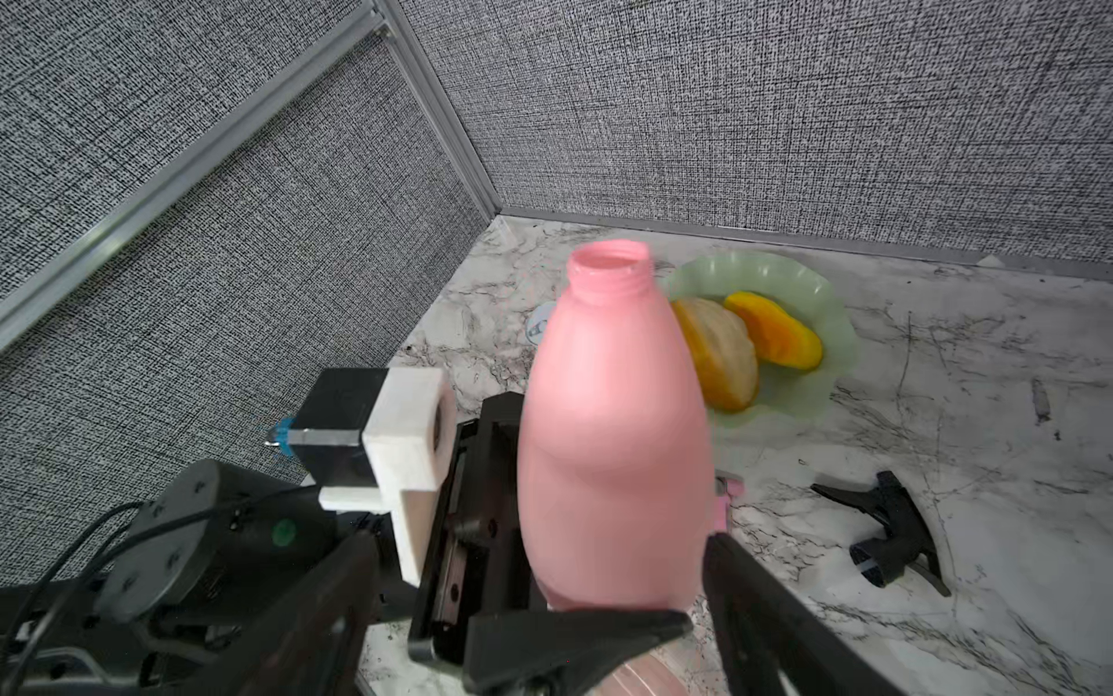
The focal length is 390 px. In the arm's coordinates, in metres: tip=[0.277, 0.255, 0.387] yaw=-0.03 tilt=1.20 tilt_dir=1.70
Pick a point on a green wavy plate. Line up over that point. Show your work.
Green wavy plate: pixel (794, 392)
Where the gripper would land: (600, 598)
Offset right in the picture: about 0.154 m
Offset up in the picture: about 0.204 m
Picture right, in the arm's axes = (cos(yaw), sin(yaw)) = (cos(-0.03), sin(-0.03)) = (1.000, -0.030)
Picture up, in the arm's axes = (-sin(yaw), cos(yaw)) = (0.030, 1.000)
Move = offset right * picture right + offset up * picture up = 0.154 * (1.000, -0.030) + 0.204 * (0.030, 1.000) = (0.160, 0.199) m
Goal = tip + move = (0.277, 0.255) + (0.160, 0.199) = (0.437, 0.454) m
Length of the move = sqrt(0.160^2 + 0.199^2) = 0.255 m
Lined up already (within 0.02 m)? 0.255 >= 0.02, so no
